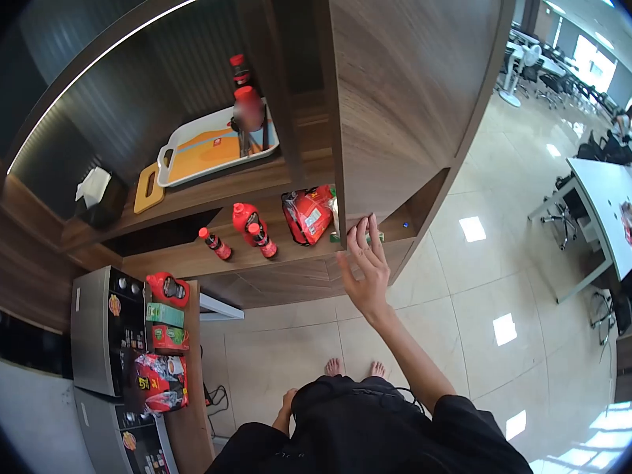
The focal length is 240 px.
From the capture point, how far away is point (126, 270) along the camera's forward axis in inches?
38.12

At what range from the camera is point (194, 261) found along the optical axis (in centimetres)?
95.1

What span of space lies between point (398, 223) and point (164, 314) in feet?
3.110

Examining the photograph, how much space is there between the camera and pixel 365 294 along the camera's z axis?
1.252ft

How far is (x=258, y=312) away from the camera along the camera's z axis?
1632mm

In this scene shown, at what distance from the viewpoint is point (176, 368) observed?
68.6 cm

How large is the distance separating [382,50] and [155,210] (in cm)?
62.5

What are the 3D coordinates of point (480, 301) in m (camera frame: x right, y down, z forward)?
(1.161, 0.460, 1.379)

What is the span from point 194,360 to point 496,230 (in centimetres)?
221.3

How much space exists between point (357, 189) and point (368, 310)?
0.211 m

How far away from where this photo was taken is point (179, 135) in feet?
2.165

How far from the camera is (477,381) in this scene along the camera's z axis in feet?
3.841

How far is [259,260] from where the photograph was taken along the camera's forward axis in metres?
0.937

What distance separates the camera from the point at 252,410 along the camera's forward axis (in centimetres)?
131.8

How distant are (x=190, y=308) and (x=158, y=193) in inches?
19.91

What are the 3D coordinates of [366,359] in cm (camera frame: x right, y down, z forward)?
(31.3, 77.3, 136.9)

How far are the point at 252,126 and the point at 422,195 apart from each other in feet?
1.830

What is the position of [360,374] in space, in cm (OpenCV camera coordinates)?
(27.0, 84.9, 131.1)
